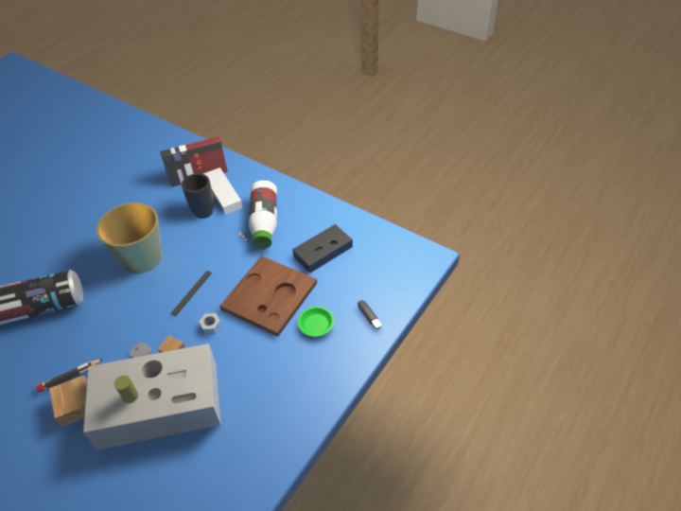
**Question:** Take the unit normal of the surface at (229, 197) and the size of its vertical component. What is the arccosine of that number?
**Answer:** About 0°.

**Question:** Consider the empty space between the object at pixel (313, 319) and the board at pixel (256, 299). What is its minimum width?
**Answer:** About 0.4 in.

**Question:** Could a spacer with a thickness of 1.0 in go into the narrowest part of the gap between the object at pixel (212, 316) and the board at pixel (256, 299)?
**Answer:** No.

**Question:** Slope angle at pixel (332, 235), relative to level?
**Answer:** About 0°.

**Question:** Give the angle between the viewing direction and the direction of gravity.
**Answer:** About 41°.

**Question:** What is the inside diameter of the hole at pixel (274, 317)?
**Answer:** About 0.6 in.

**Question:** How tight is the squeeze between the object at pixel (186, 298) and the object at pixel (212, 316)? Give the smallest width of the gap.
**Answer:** About 1.7 in.

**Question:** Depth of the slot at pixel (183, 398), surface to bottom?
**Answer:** About 0.3 in.

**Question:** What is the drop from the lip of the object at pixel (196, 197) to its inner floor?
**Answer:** About 2.5 in.

